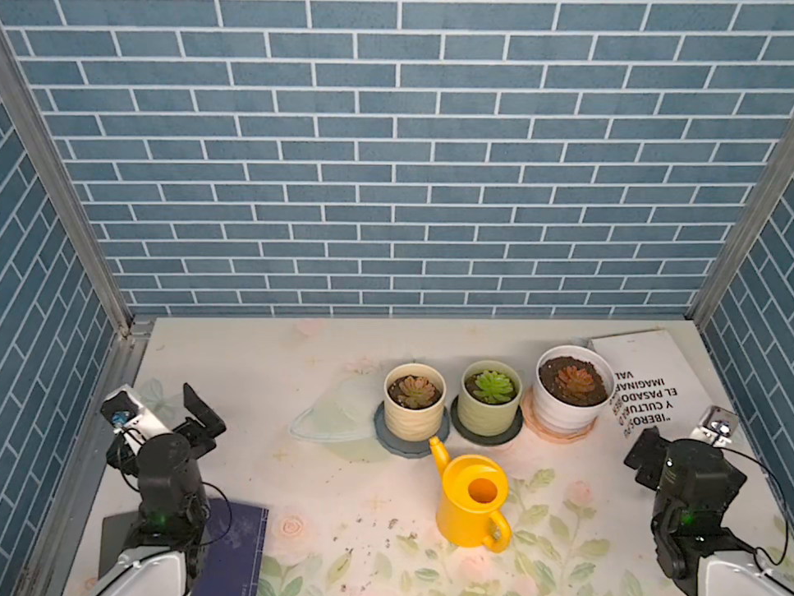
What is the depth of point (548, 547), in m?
0.927
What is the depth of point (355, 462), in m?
1.024
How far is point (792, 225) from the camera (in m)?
0.997
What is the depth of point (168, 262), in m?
1.158
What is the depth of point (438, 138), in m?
0.972
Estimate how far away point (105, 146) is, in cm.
98.2
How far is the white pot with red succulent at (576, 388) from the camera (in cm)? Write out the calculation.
Actual span ≈ 15.0 cm
Endpoints: (576, 346), (576, 431)
Span in pixels = 431 - 346 = 85 px
Focal length ≈ 600 px
Depth = focal length × actual span / span in pixels = 600 × 15.0 / 85 = 105.9 cm
